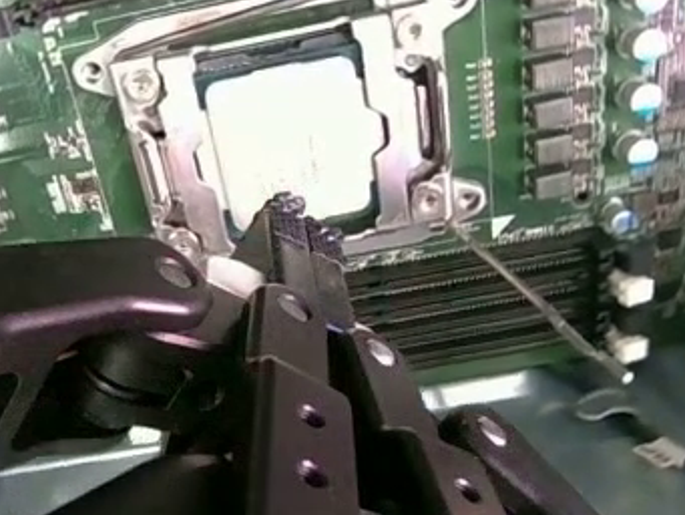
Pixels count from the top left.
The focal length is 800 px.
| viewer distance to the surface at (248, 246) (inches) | 6 |
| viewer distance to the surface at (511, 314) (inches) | 10 |
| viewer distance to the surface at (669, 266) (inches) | 10 |
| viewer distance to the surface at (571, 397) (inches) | 10 |
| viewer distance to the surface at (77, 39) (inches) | 8 |
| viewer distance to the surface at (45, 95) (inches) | 8 |
